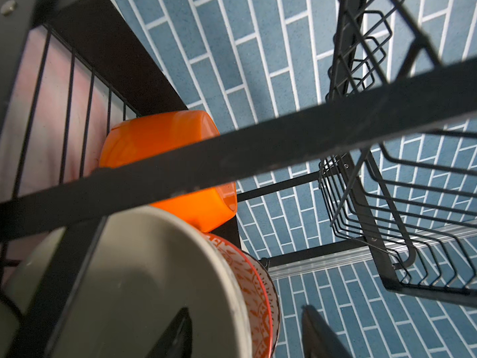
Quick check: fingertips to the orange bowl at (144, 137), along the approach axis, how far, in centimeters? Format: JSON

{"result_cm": 11.2}

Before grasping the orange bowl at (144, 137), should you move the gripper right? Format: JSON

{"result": false}

